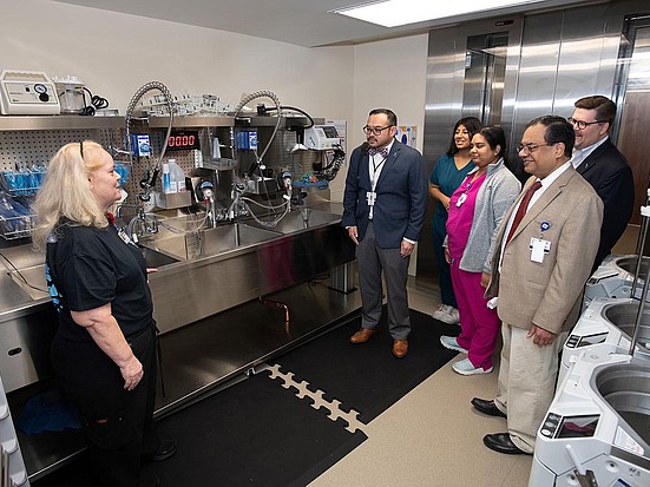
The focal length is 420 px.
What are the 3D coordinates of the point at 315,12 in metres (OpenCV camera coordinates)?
(-0.06, -1.41, 2.54)

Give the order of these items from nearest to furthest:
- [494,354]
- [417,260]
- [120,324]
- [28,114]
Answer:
[120,324]
[28,114]
[494,354]
[417,260]

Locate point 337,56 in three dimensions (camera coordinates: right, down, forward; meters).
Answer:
(0.12, -1.77, 3.95)

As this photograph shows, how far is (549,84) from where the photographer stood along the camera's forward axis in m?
3.05

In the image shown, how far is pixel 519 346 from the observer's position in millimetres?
1948

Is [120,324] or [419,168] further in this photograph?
[419,168]

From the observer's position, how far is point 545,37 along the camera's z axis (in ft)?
9.90

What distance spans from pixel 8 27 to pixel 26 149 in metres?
0.60

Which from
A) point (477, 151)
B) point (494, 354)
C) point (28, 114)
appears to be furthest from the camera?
point (494, 354)

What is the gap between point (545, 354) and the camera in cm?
191

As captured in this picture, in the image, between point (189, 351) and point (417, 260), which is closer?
point (189, 351)

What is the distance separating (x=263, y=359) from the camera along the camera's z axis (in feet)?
9.18

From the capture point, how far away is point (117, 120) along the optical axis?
7.36 ft

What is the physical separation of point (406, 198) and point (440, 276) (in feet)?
3.59

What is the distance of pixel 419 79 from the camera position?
3.76 meters

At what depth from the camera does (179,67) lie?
2790 mm

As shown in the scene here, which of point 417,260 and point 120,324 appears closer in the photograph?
point 120,324

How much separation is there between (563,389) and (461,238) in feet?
5.07

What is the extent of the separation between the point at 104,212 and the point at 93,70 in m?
1.33

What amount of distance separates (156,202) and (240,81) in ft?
3.86

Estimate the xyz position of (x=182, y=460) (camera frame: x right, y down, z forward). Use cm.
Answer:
(-70, 106, 203)

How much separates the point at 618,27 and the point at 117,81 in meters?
3.18

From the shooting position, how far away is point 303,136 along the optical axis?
3.20m
